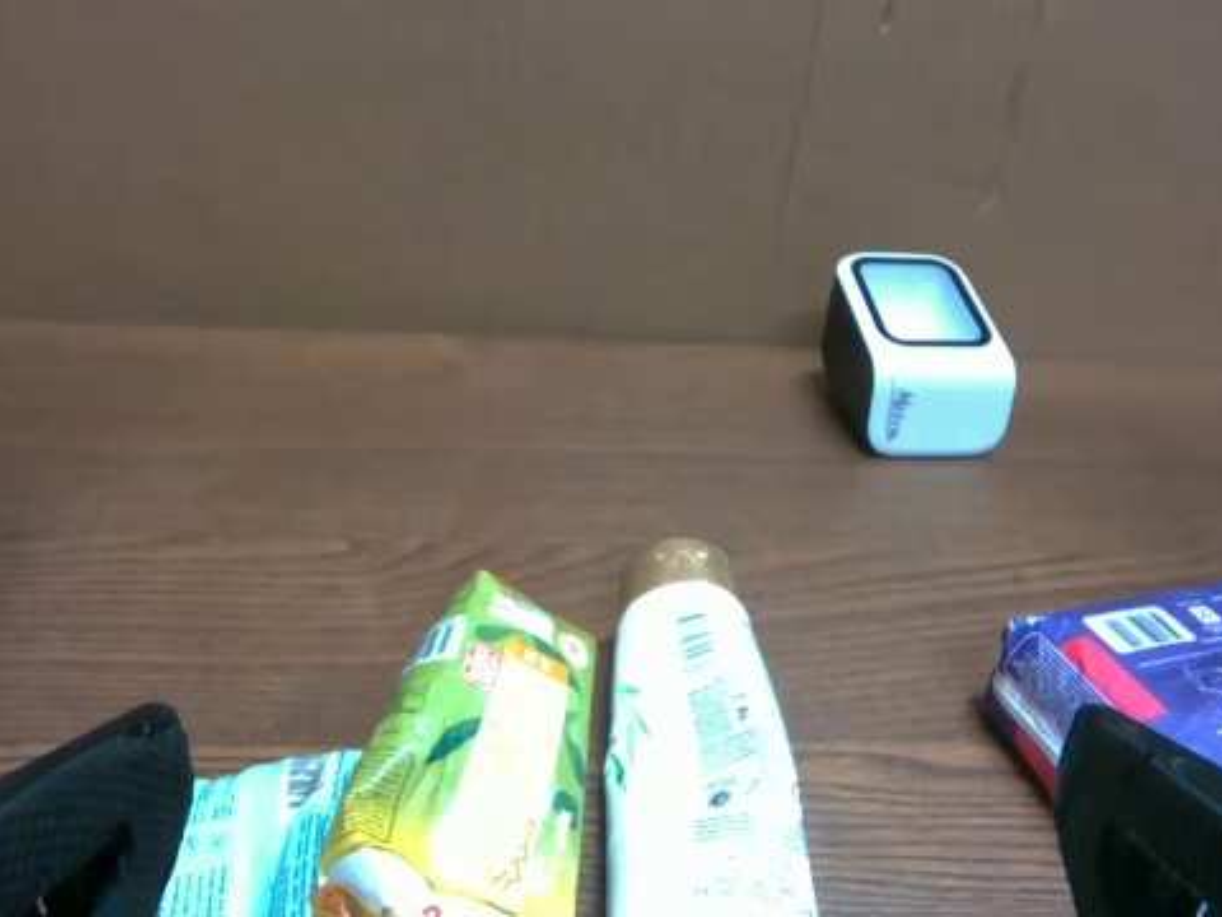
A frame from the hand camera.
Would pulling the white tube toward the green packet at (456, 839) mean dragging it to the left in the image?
yes
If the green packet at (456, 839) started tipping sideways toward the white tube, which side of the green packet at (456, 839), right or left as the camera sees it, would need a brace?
right
